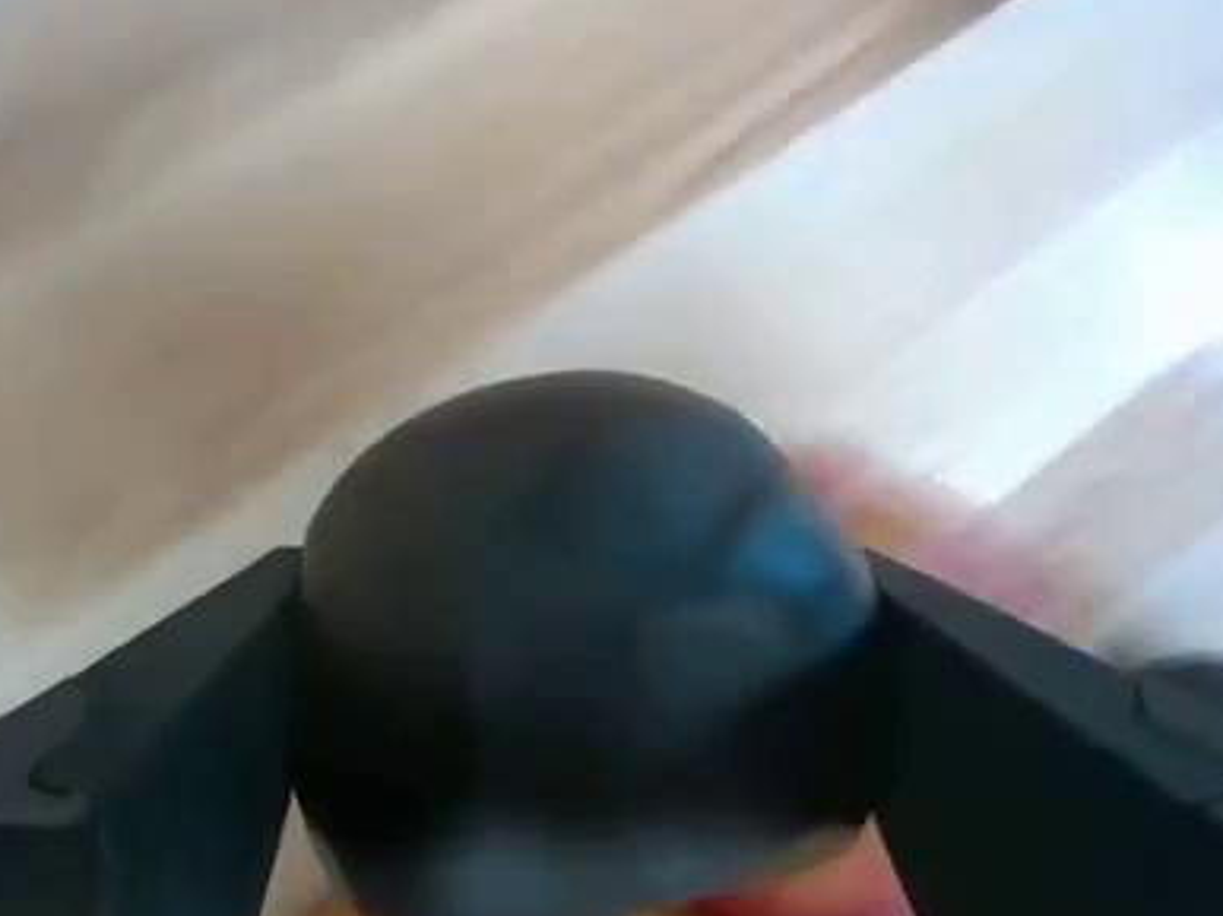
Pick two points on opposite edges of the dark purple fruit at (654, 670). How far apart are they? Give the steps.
True span ≈ 4.7 cm
Edges: (308, 670), (857, 670)
Apparent span = 857 - 308 = 549 px
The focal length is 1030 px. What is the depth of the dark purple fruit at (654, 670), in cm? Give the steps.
Depth = focal length * true span / apparent span = 1030 * 4.7 / 549 = 8.8 cm
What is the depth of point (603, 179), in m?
0.155
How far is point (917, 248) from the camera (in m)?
0.182
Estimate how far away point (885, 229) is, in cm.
17.8
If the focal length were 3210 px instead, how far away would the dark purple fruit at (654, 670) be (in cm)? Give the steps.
Depth = focal length * true span / apparent span = 3210 * 4.7 / 549 = 27.5 cm
